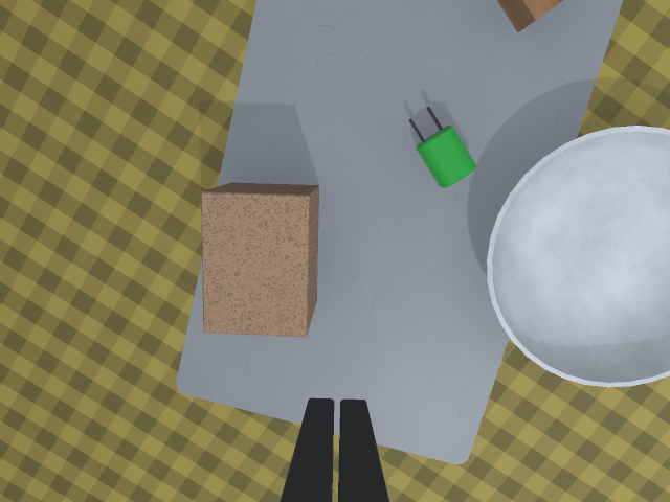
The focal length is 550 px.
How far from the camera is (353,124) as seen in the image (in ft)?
1.15

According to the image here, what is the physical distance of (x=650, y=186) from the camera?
0.34 metres

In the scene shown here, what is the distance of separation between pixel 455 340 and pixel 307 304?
0.412 ft

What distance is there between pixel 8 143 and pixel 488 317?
1.113ft

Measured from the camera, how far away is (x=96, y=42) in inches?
13.79

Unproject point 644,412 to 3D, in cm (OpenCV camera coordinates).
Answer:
(21.3, 11.1, 37.9)

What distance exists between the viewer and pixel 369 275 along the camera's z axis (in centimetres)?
37.0

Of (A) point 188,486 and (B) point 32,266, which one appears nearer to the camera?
(B) point 32,266

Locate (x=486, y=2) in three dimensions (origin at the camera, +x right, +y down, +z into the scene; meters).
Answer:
(0.091, -0.150, 0.333)

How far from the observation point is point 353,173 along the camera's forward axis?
357mm

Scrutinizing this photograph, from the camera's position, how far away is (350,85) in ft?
1.14

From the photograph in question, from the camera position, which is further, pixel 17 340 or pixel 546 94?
pixel 17 340

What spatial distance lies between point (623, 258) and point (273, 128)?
0.24m

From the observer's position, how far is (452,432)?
38.8 centimetres

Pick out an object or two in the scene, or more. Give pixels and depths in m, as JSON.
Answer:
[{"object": "bowl", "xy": [589, 258], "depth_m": 0.356}, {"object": "box", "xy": [260, 258], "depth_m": 0.297}, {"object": "plug", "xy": [444, 154], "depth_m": 0.326}]

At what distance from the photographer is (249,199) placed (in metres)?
0.29

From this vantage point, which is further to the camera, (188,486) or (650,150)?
(188,486)

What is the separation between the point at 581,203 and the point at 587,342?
8.9 centimetres
